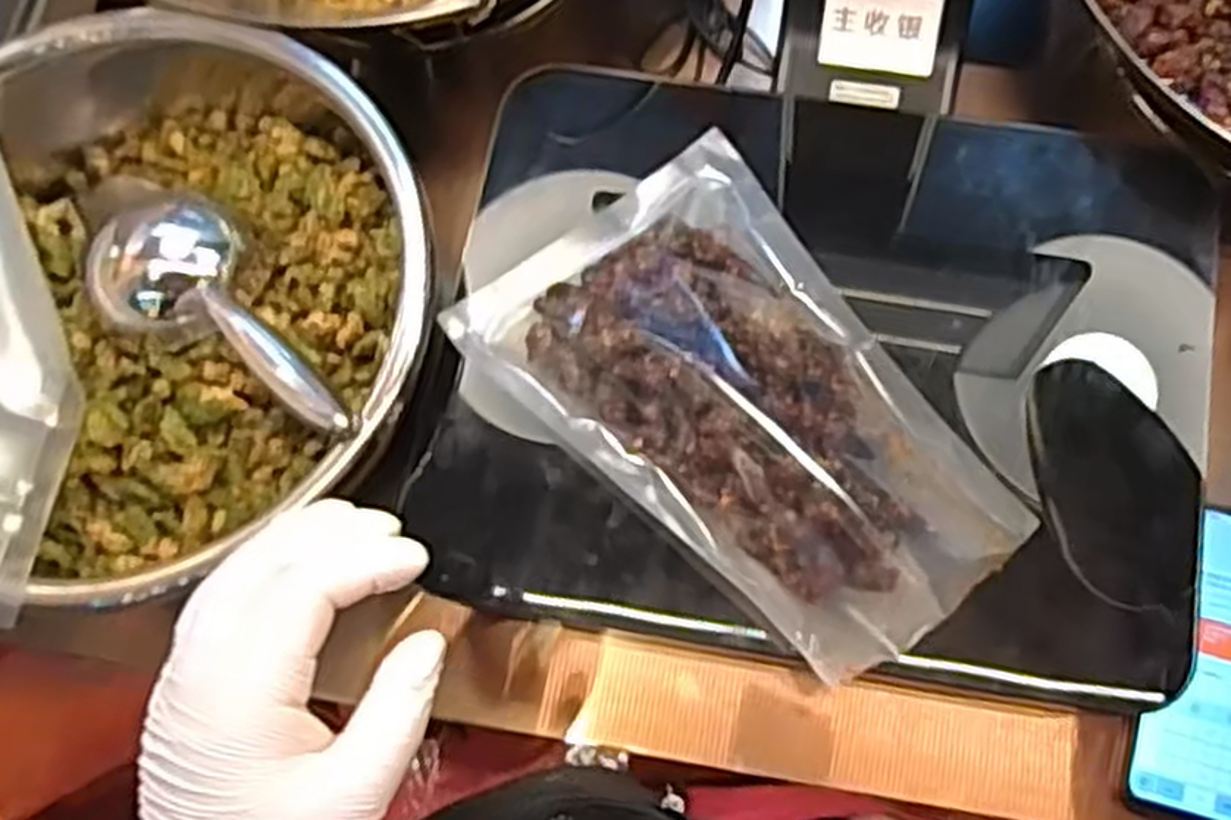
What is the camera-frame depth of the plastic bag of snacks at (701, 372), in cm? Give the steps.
Edge pixels: (560, 235), (902, 657)
Real size across the line of sight ≈ 24.7 cm
Size in pixels = sqrt((902 - 560)^2 + (657 - 235)^2) = 543 px
Focal length ≈ 1050 px
Distance from the camera = focal length * real size / size in pixels = 1050 * 24.7 / 543 = 47.8 cm
